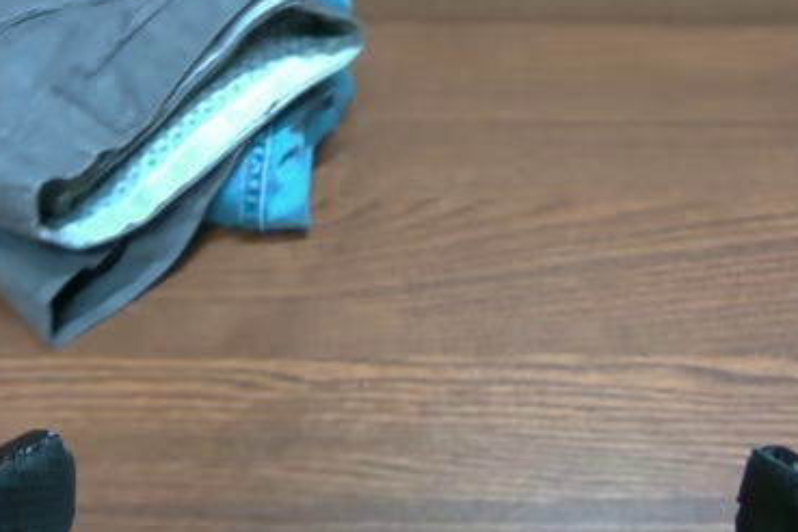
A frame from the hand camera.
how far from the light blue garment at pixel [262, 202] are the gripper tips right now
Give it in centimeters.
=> 29.9
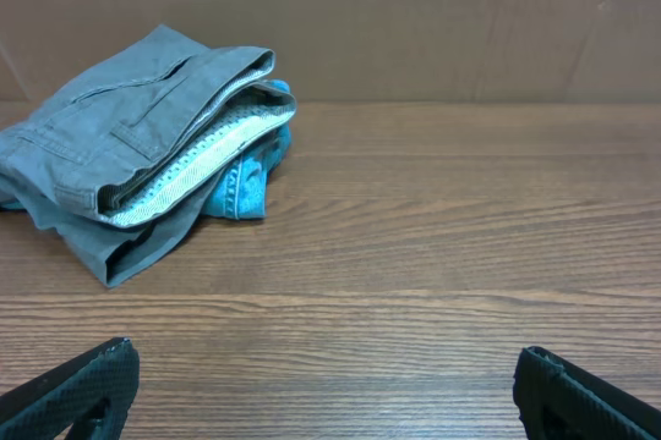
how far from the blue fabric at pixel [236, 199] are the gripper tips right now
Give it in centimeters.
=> 28.0
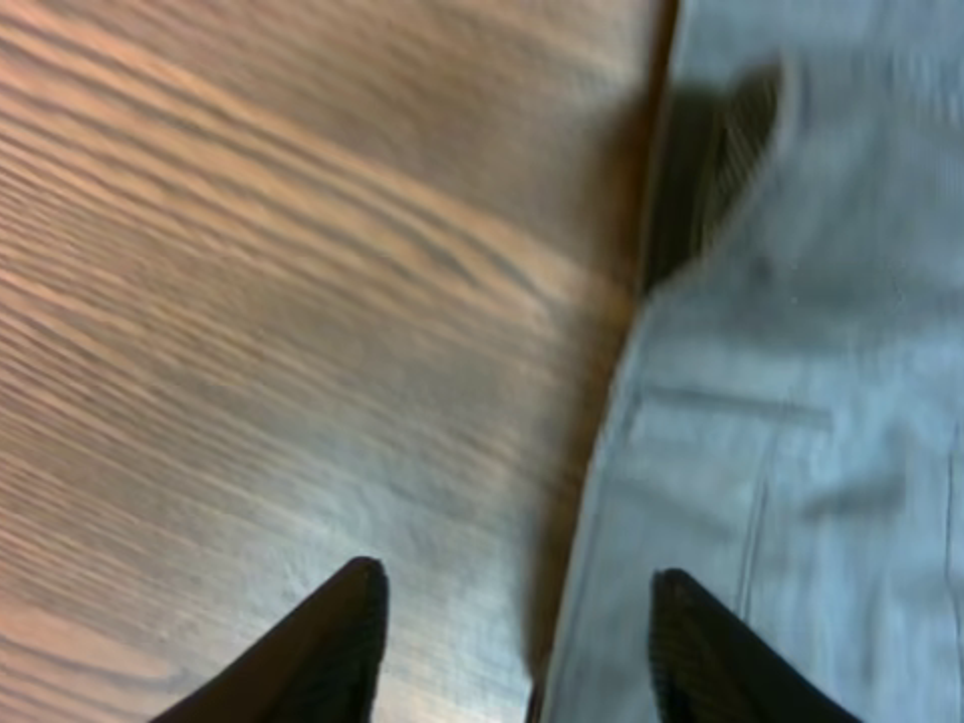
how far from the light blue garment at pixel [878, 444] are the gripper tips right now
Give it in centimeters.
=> 13.1
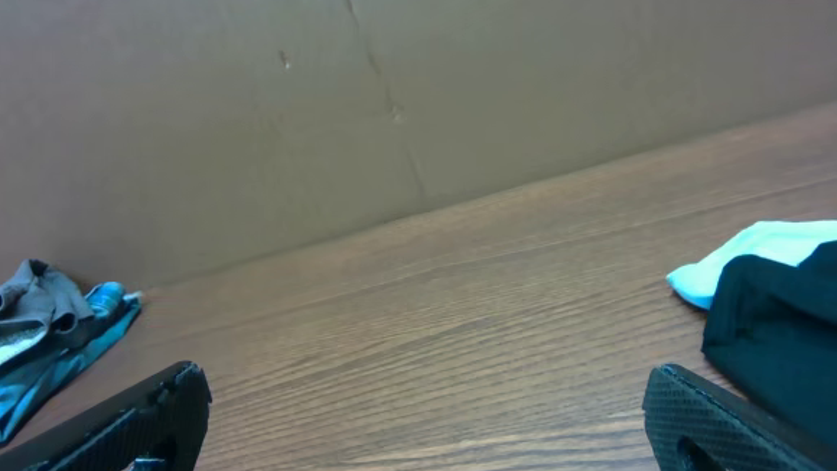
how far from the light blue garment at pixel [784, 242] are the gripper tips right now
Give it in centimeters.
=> 38.7
